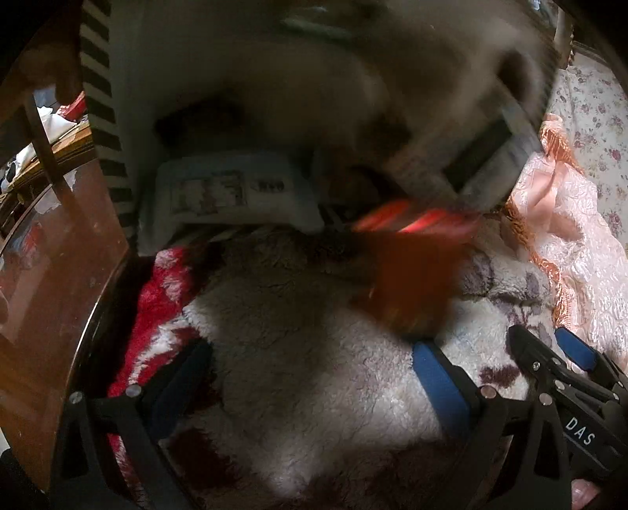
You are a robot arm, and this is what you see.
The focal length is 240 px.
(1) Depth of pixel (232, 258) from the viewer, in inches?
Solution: 5.1 in or so.
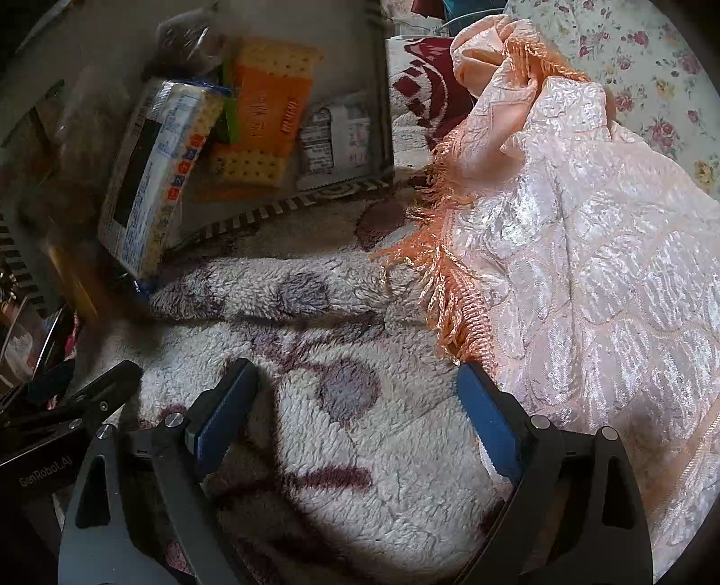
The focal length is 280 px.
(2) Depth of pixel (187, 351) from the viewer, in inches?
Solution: 4.6 in or so.
